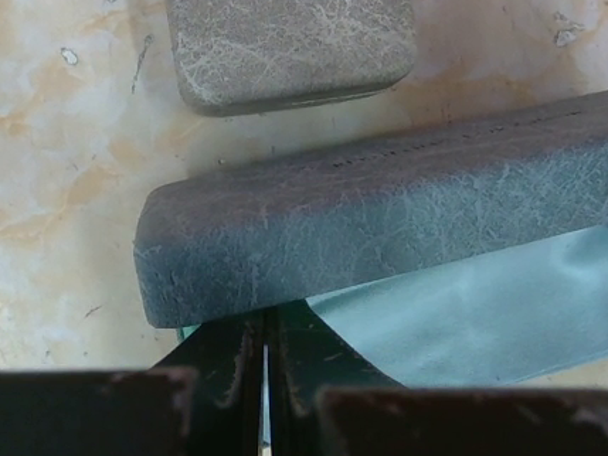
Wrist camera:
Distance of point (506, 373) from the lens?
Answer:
roughly 178 millimeters
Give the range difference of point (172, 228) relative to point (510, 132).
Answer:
roughly -41 millimeters
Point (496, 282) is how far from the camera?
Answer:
roughly 169 millimeters
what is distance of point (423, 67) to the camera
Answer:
roughly 187 millimeters
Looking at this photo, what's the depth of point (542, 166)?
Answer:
roughly 115 millimeters
